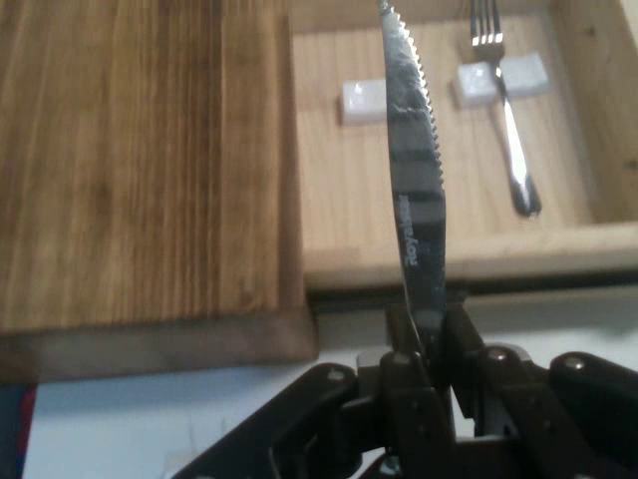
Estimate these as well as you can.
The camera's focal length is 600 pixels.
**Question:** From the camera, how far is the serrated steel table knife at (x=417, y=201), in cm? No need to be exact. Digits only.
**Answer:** 16

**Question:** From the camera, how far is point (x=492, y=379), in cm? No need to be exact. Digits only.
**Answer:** 13

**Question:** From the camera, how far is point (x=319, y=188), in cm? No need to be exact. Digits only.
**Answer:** 50

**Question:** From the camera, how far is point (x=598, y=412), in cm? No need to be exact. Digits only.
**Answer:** 13

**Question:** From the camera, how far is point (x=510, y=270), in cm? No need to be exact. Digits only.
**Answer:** 41

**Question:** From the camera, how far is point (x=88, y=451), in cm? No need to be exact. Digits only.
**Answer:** 46

